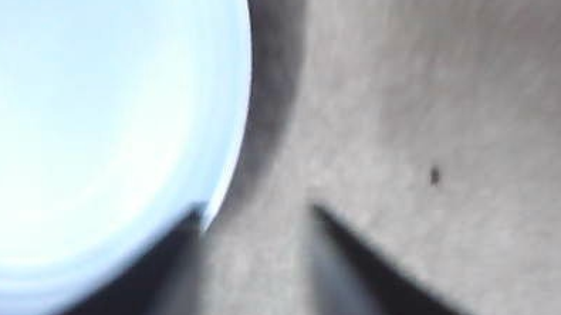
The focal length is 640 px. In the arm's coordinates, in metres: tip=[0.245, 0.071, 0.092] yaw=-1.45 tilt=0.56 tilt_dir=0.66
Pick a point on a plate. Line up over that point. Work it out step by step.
Plate: at (6, 40)
Where the gripper would land: (335, 216)
Gap right in the picture ~ -0.118 m
Gap up in the picture ~ 0.059 m
Picture right, in the arm's axes = (cos(yaw), sin(yaw)) = (cos(-1.45), sin(-1.45)) = (0.121, -0.993)
Picture up, in the arm's axes = (-sin(yaw), cos(yaw)) = (0.993, 0.121)
Move = gap right * picture right + gap up * picture up = -0.118 * (0.121, -0.993) + 0.059 * (0.993, 0.121) = (0.044, 0.124) m
Goal = tip + move = (0.245, 0.071) + (0.044, 0.124) = (0.289, 0.195) m
Length of the move = sqrt(0.044**2 + 0.124**2) = 0.132 m
Lined up before moving (within 0.02 m)? 0.132 >= 0.02, so no
